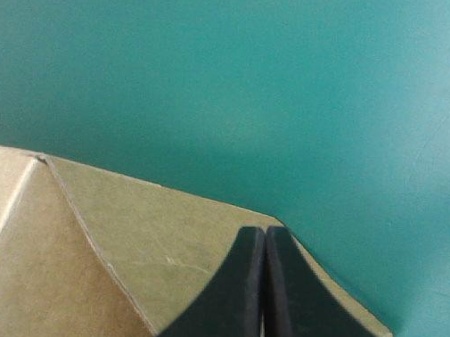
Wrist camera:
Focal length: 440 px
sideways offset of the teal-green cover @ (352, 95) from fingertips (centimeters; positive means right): 5.7
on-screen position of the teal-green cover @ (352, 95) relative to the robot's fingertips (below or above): above
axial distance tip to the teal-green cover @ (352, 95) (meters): 0.169
